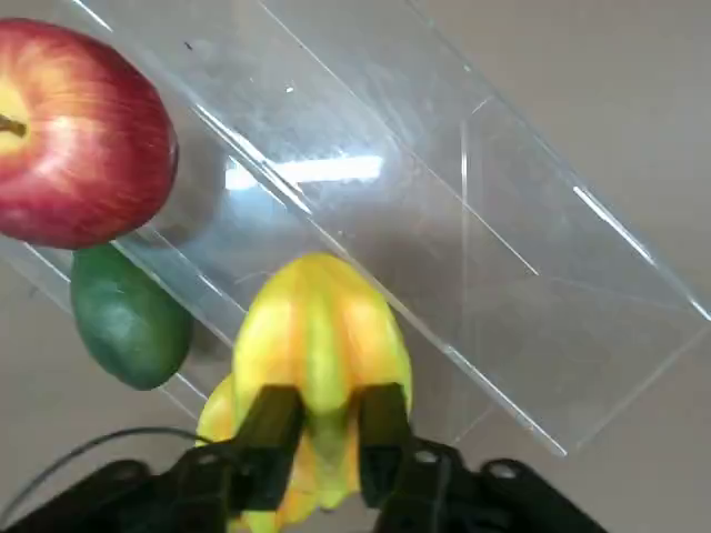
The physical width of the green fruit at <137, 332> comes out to 5.1 centimetres.
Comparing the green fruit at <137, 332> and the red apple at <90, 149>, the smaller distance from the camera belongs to the red apple.
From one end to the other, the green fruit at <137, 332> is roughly 7.7 centimetres.
